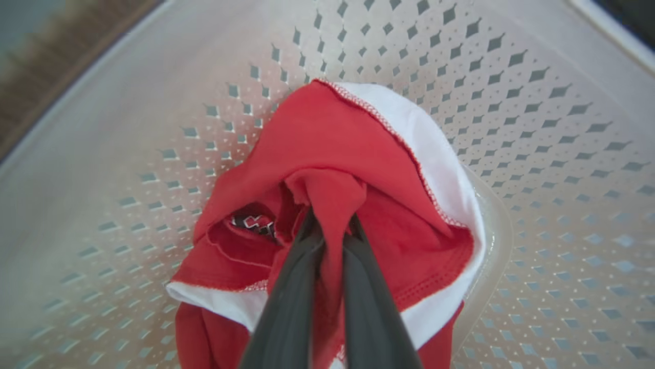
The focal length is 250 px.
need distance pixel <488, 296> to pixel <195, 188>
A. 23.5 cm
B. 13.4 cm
A
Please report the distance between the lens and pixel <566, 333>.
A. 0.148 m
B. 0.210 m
A
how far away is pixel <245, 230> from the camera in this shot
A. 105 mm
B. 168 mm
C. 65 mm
B
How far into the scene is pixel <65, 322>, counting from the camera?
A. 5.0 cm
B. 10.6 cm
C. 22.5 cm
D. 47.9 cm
B
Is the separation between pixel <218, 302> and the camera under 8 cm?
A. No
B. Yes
A
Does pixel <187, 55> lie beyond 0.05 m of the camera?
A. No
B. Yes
B
